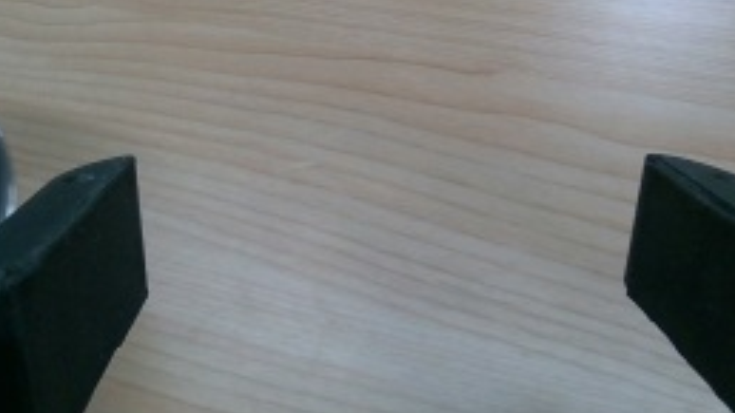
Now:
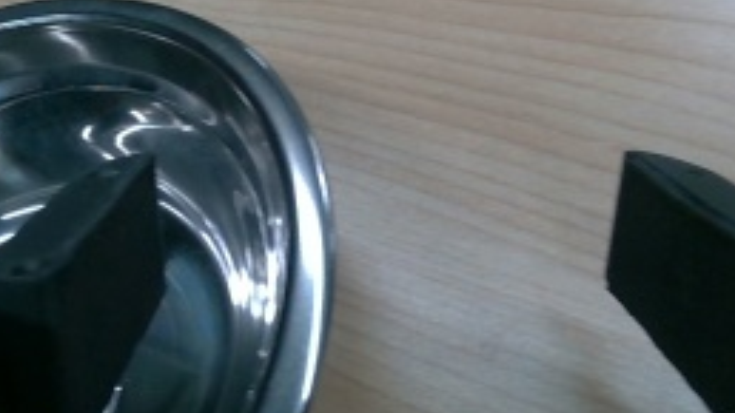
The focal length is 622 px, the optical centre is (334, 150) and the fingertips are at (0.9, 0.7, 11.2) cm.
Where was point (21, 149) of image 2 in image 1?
out of view
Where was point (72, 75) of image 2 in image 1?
out of view
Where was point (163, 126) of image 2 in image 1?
out of view
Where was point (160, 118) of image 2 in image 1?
out of view
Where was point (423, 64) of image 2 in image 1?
[177, 106]
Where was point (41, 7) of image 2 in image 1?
out of view
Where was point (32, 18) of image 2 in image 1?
out of view
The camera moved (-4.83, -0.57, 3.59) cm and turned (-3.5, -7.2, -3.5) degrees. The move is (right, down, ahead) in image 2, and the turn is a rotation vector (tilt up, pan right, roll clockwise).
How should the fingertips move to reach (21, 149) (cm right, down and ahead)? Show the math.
In image 1: out of view, so can't triangulate
Depth by eye ≈ 14.8 cm
Right of the camera = (x − centre x) × depth ÷ focal length = (21 − 334) × 14.8 ÷ 622 = -7.4 cm
Down from the camera = (y − centre y) × depth ÷ focal length = (149 − 150) × 14.8 ÷ 622 = 0.0 cm
Offset = (right, down, depth) − fingertips = (-7.4, 0.0, 14.8) − (0.9, 0.7, 11.2) = (-8.3, -0.7, 3.6) cm
Between the fingers? no
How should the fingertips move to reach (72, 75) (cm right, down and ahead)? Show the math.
In image 1: out of view, so can't triangulate
Depth by eye ≈ 14.1 cm
Right of the camera = (x − centre x) × depth ÷ focal length = (72 − 334) × 14.1 ÷ 622 = -5.9 cm
Down from the camera = (y − centre y) × depth ÷ focal length = (75 − 150) × 14.1 ÷ 622 = -1.7 cm
Offset = (right, down, depth) − fingertips = (-5.9, -1.7, 14.1) − (0.9, 0.7, 11.2) = (-6.8, -2.4, 2.9) cm
Between the fingers? no
